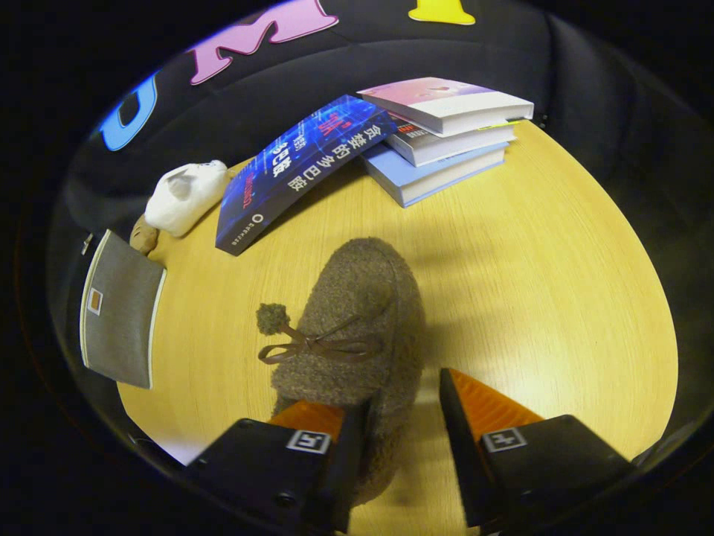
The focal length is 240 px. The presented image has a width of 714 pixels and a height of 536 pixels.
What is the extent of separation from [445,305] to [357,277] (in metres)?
0.078

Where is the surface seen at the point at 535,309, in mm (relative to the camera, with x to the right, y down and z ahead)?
(135, 36, 148)

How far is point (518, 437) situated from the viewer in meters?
0.049

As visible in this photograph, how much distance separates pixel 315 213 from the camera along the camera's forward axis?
0.301 meters

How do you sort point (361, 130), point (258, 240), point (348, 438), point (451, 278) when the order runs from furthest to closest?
1. point (258, 240)
2. point (361, 130)
3. point (451, 278)
4. point (348, 438)

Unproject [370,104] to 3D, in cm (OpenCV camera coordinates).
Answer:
(0.1, -22.4, 23.0)

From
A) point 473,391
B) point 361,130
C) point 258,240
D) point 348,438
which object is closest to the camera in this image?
point 348,438

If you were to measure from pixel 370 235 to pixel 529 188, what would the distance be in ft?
0.622

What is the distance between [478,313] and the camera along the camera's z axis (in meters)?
0.166

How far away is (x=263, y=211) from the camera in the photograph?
0.272 m

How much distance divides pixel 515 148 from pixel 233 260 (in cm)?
43.2

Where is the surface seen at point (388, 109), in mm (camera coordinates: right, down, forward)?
(27, -246, 261)

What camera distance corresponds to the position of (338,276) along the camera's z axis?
0.158m

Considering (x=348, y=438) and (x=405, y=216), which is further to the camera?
(x=405, y=216)

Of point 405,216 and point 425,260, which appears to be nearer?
point 425,260

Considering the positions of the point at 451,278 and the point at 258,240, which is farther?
the point at 258,240

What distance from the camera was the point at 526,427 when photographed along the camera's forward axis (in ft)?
0.174

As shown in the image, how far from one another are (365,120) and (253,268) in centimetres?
23.3

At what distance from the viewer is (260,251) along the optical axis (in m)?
0.301

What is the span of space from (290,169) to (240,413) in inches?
11.94

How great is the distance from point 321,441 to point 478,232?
0.713 ft

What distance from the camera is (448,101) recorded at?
200mm

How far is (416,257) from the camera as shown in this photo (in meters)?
0.213
